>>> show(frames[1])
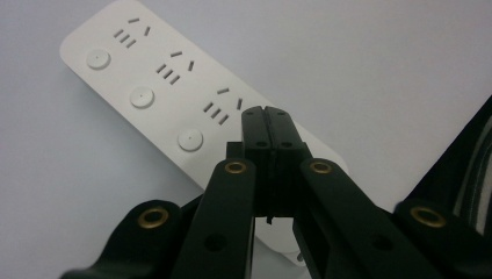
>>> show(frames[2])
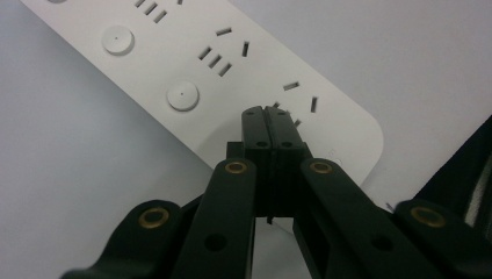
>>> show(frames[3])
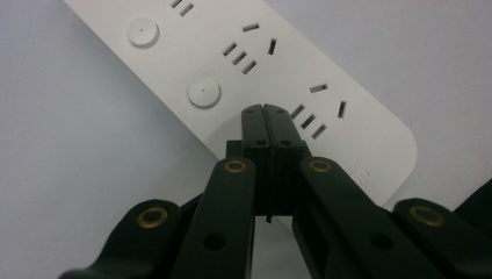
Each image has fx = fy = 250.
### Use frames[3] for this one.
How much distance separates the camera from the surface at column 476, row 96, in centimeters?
13.8

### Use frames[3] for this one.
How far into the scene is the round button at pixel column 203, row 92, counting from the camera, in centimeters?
11.2

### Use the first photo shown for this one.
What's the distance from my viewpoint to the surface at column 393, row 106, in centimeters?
19.4

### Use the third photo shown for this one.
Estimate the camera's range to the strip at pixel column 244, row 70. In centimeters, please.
11.6

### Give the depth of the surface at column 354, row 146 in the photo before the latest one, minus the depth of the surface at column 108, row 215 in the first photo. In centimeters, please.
-5.2

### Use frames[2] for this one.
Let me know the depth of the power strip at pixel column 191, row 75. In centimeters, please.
12.0

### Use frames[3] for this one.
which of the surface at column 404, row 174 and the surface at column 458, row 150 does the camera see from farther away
surface at column 458, row 150

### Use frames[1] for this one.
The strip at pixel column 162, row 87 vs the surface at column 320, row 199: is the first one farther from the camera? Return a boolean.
true

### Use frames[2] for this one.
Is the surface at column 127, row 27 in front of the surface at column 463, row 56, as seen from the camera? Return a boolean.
true

